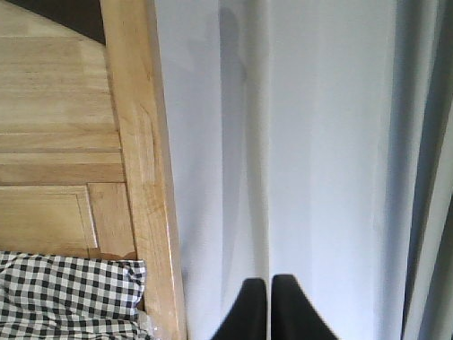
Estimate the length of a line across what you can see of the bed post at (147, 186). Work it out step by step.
True size ≈ 7.2 cm
Edge pixels: (127, 189), (171, 184)
Size in pixels = √((171 - 127)² + (189 - 184)²) = 44 px
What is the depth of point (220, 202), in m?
0.875
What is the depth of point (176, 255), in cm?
81.2
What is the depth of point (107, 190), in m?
0.737
